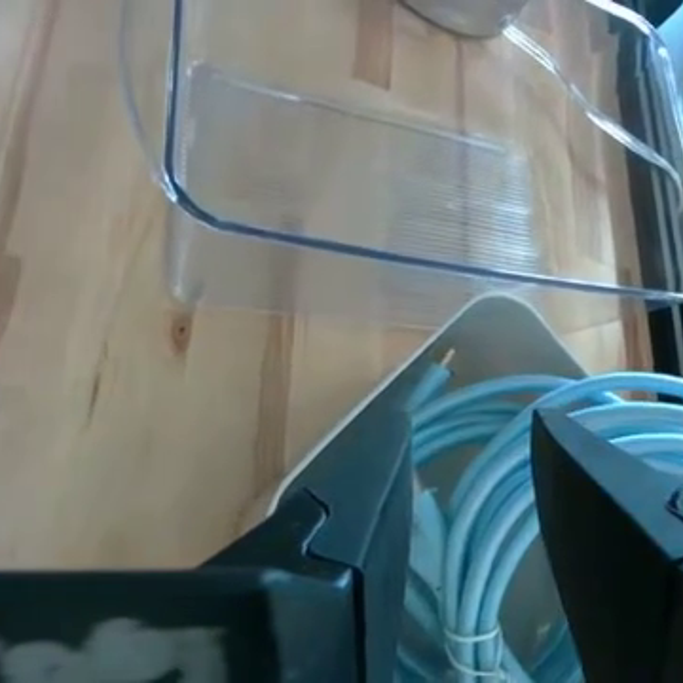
Aligning the TCP with the light blue round coils near (680, 441) requires a shift to the right.
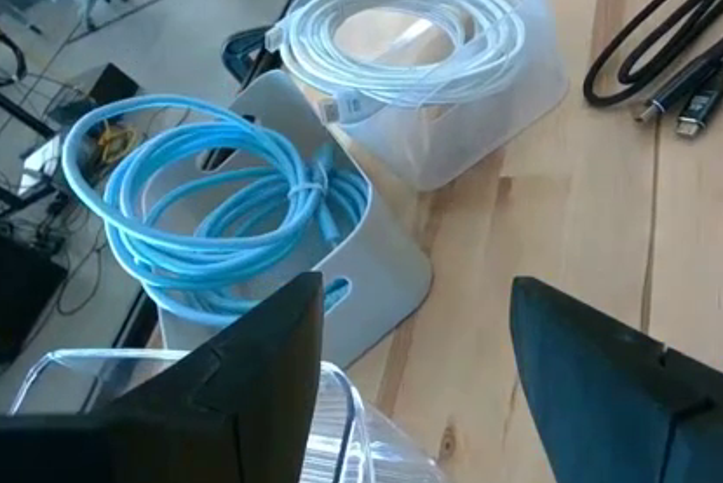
Aligning the TCP with the blue coils near (218, 196) requires a shift to the left.
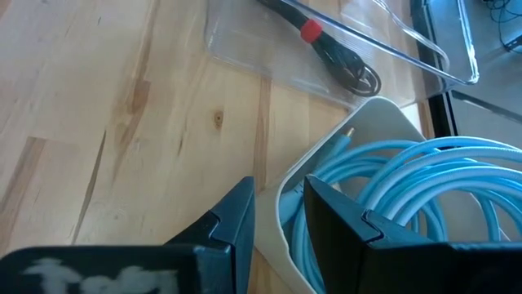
Aligning the TCP with the white tub near (326, 155) requires a shift to the right.
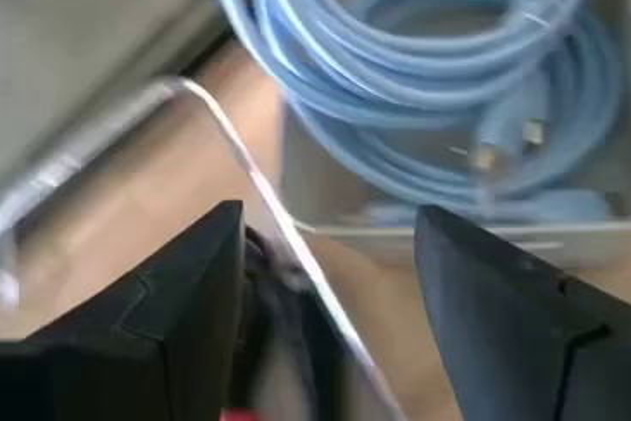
Aligning the TCP with the blue coils near (438, 19) requires a shift to the right.
